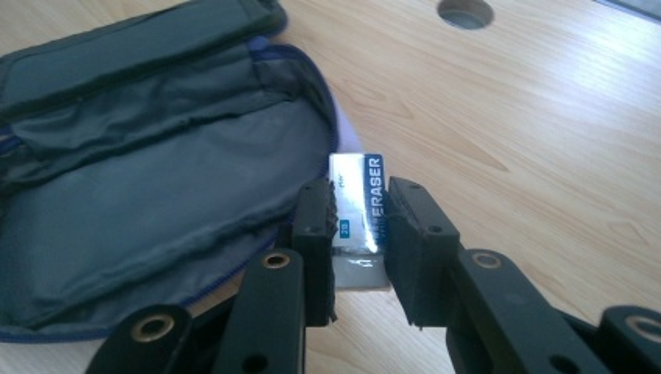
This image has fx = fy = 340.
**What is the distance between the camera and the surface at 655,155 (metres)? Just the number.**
0.224

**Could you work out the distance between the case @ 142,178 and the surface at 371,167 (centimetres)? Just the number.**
16.5

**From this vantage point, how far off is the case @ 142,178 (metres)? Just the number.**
0.209

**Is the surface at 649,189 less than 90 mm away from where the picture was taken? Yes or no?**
No.

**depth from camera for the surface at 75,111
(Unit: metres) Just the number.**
0.212

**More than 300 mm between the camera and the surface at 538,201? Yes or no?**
No.

